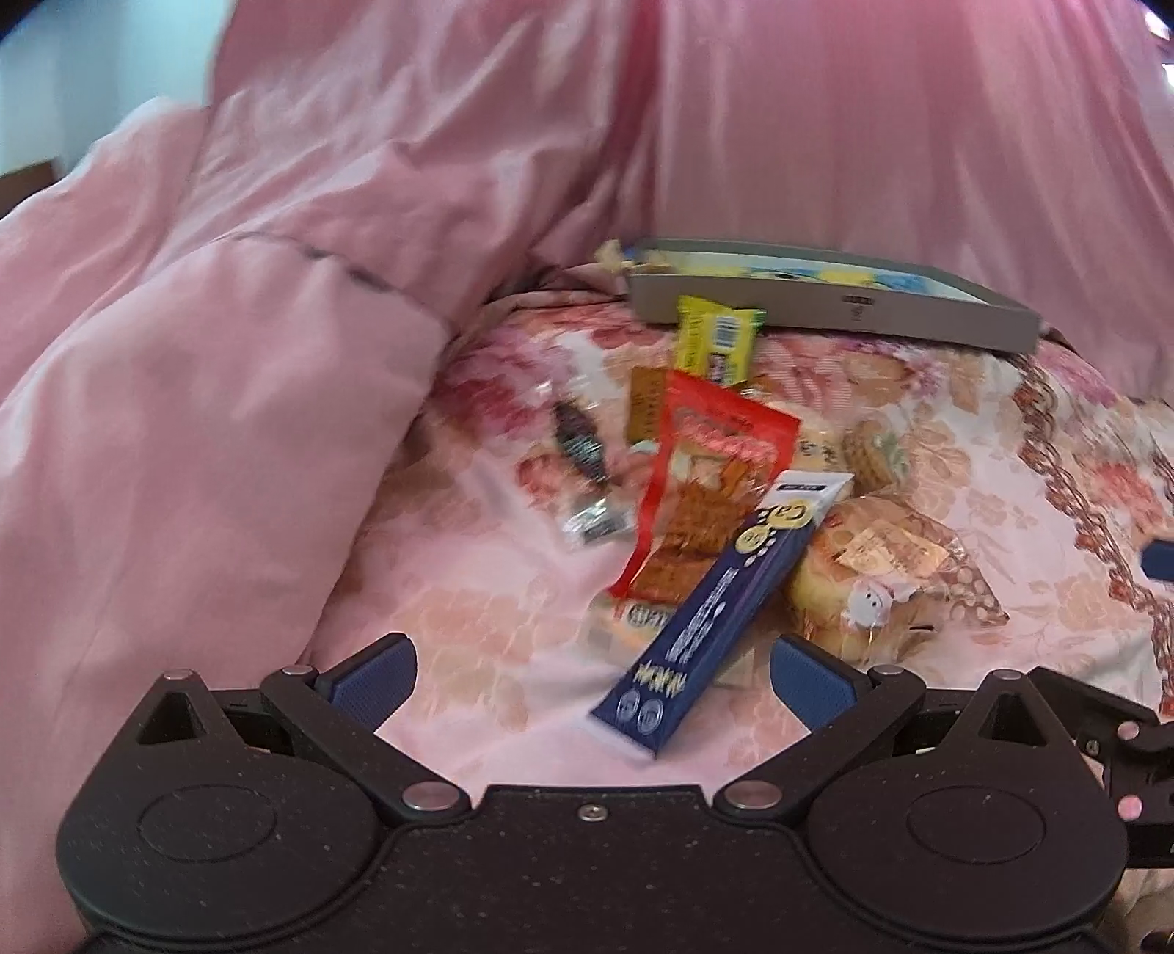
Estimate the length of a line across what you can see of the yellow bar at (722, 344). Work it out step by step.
True size ~ 5.3 cm
Opposite edges: (677, 335), (753, 350)
Apparent size = sqrt((753 - 677)**2 + (350 - 335)**2) = 77 px
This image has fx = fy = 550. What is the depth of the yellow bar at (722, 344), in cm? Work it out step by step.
Depth = focal length * true size / apparent size = 550 * 5.3 / 77 = 37.9 cm
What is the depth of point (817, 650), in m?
0.117
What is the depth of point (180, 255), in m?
0.331
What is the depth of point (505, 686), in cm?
21.9
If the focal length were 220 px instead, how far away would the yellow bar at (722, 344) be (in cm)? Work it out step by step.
Depth = focal length * true size / apparent size = 220 * 5.3 / 77 = 15.1 cm
